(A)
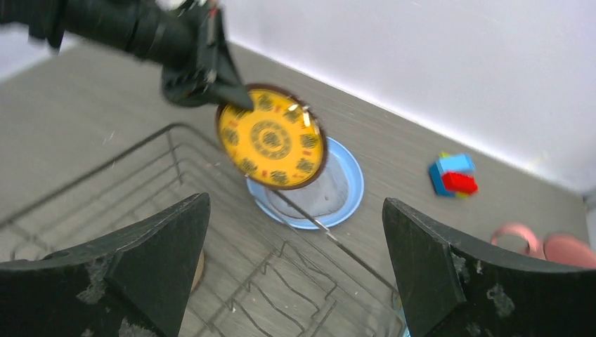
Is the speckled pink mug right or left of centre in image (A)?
right
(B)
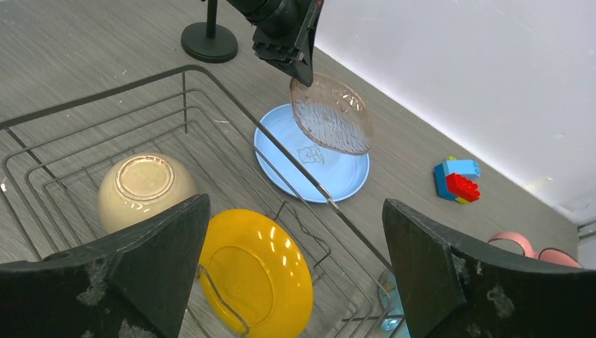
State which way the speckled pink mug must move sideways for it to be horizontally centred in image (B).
left
